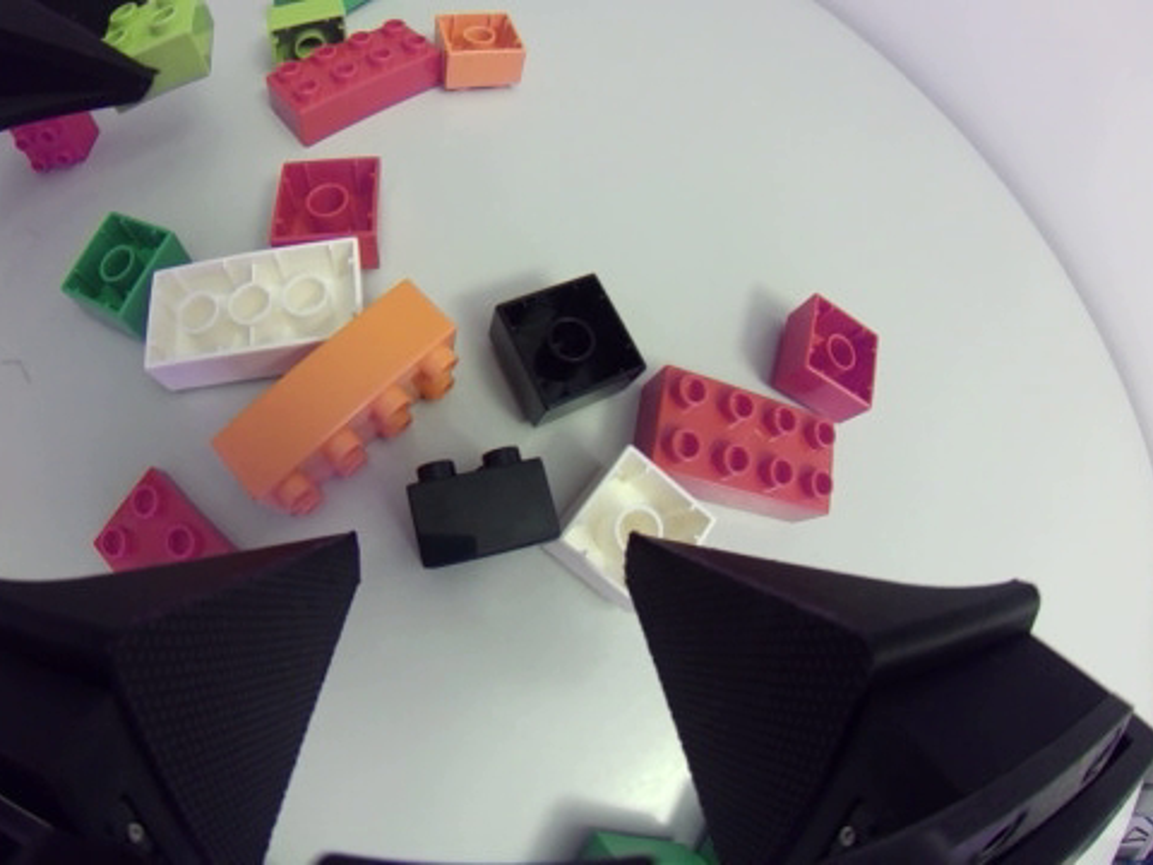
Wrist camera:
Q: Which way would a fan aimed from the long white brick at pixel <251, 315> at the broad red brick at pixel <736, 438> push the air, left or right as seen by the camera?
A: right
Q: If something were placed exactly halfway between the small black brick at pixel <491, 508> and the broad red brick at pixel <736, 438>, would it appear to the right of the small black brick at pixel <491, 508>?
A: yes
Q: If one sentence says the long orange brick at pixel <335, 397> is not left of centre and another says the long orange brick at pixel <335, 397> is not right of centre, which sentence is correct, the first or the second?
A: the second
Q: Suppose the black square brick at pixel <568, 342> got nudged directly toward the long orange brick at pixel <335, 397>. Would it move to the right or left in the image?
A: left
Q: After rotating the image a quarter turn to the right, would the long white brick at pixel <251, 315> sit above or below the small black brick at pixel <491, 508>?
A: above
